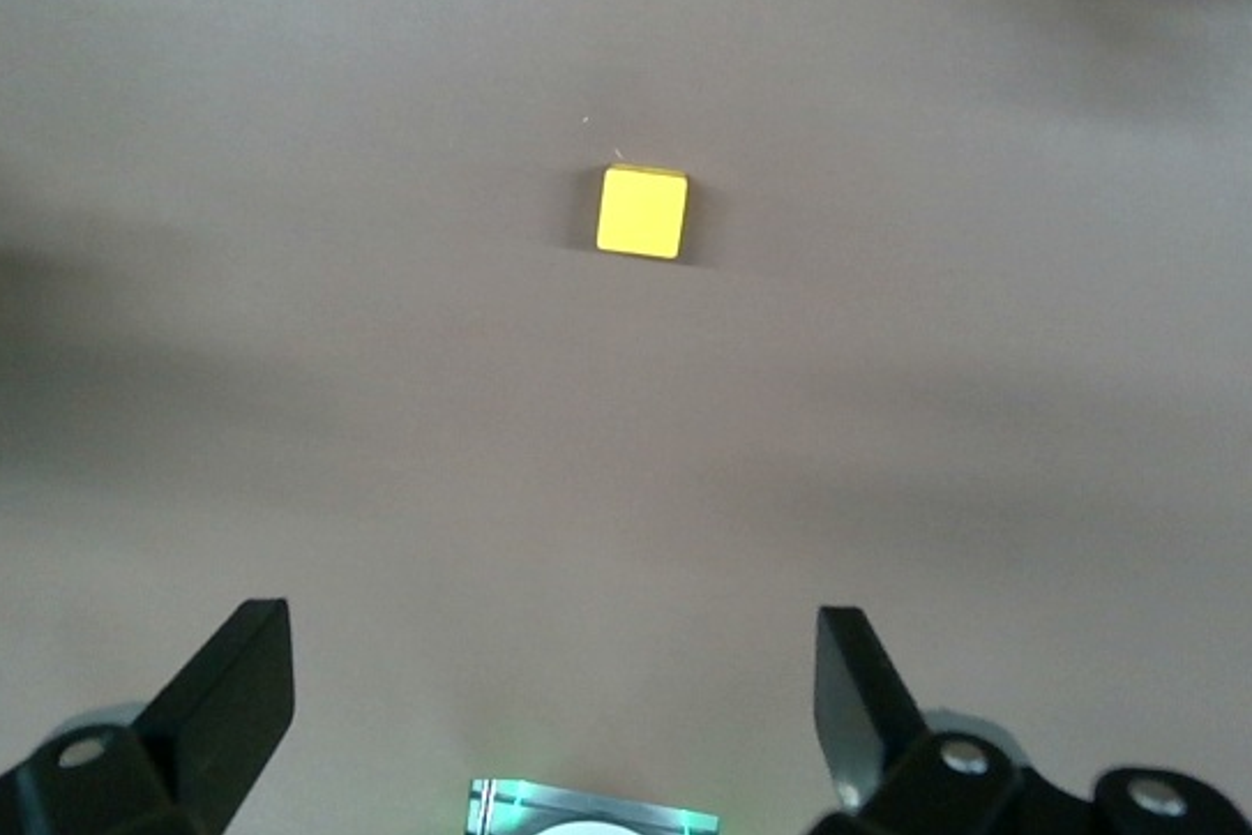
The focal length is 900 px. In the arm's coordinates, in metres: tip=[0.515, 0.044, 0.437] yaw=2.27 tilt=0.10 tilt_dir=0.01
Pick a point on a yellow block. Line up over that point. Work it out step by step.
Yellow block: at (644, 201)
Where the gripper would land: (642, 264)
Error right in the picture ~ 0.004 m
Error up in the picture ~ 0.046 m
Picture right, in the arm's axes = (cos(yaw), sin(yaw)) = (cos(2.27), sin(2.27)) = (-0.644, 0.765)
Picture up, in the arm's axes = (-sin(yaw), cos(yaw)) = (-0.765, -0.644)
Move = error right * picture right + error up * picture up = 0.004 * (-0.644, 0.765) + 0.046 * (-0.765, -0.644) = (-0.038, -0.027) m
New position = tip + move = (0.515, 0.044) + (-0.038, -0.027) = (0.477, 0.017) m
Length of the move = sqrt((-0.038)**2 + (-0.027)**2) = 0.047 m
Lined up before the move (within 0.02 m)? 0.047 >= 0.02, so no
